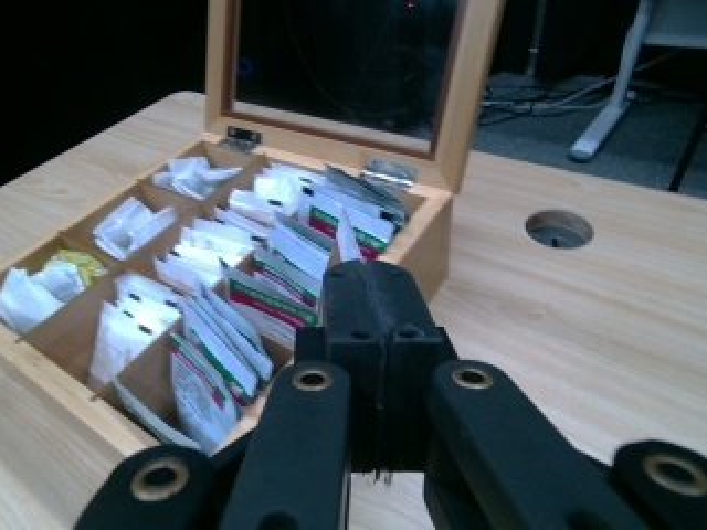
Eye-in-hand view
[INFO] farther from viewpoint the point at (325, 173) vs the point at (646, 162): point at (646, 162)
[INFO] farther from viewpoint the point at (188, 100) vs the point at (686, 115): point at (686, 115)
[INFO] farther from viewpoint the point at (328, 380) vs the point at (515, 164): point at (515, 164)
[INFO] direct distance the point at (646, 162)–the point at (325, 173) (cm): 164.4
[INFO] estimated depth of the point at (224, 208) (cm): 31.5
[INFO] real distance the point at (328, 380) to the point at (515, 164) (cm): 43.8
